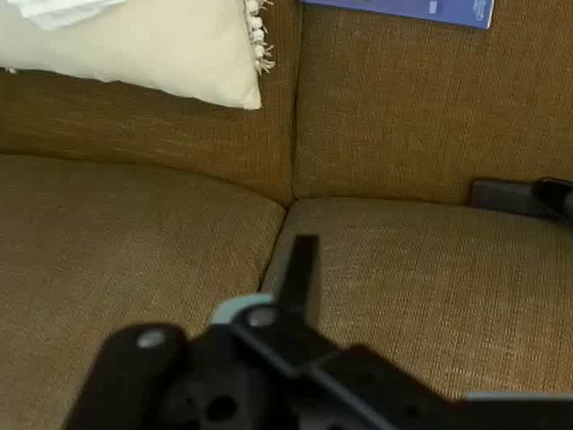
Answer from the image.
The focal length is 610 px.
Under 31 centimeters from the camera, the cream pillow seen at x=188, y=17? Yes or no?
No
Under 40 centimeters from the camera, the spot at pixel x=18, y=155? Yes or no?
No
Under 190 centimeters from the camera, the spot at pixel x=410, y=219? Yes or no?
Yes
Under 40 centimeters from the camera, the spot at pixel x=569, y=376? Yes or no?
No
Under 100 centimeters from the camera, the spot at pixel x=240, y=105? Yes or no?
Yes
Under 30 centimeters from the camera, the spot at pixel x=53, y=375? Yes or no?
No
